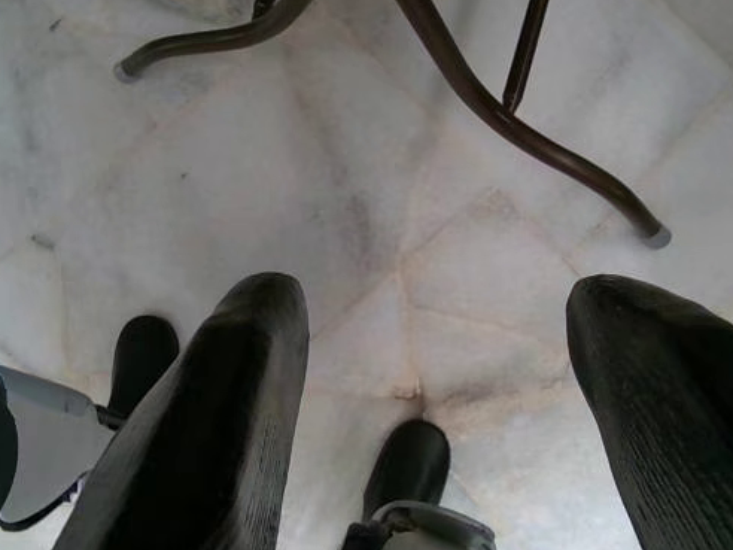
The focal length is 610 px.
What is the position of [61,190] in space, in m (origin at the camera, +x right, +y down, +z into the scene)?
(-0.364, -0.101, 0.705)

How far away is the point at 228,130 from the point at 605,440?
0.68 meters

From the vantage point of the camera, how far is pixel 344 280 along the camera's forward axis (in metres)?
0.67

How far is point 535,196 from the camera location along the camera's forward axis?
2.210 feet

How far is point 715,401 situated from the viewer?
0.06 metres

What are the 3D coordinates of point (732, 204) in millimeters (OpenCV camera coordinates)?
(400, -77, 667)

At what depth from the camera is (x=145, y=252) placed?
68.7cm

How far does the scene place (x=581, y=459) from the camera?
627 mm

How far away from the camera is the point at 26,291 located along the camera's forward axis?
687 mm

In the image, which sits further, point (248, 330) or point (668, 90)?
point (668, 90)

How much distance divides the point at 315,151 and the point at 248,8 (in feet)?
0.68

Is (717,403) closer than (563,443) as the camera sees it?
Yes

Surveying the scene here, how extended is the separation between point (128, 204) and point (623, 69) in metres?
0.60

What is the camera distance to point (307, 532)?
2.058ft

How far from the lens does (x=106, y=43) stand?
2.407 ft

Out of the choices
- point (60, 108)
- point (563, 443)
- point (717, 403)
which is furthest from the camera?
point (60, 108)

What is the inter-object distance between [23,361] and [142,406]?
714 mm

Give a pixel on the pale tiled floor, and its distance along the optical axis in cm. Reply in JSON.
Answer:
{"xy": [362, 200], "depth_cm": 68.3}
